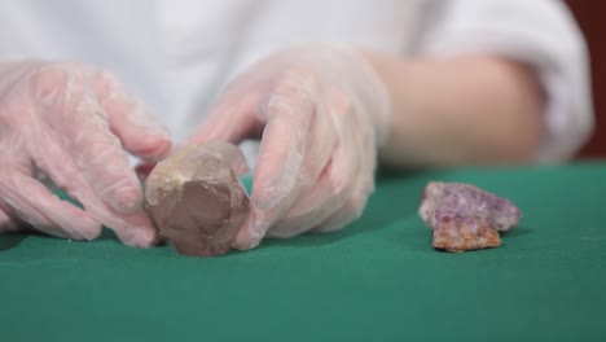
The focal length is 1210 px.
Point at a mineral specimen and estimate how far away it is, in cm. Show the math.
Location: (198, 198)
Edges: (188, 254), (210, 143)
Apparent size = sqrt((210 - 188)^2 + (254 - 143)^2) = 113 px
True size: about 5.8 cm
Distance = focal length * true size / apparent size = 1210 * 5.8 / 113 = 62.1 cm
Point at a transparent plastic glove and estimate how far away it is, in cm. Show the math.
Location: (304, 139)
Edges: (286, 235), (323, 45)
Apparent size = sqrt((323 - 286)^2 + (235 - 45)^2) = 194 px
True size: about 11.4 cm
Distance = focal length * true size / apparent size = 1210 * 11.4 / 194 = 71.1 cm
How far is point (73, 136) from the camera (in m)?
0.671
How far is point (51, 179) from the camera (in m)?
0.698
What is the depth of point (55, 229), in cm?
66.7
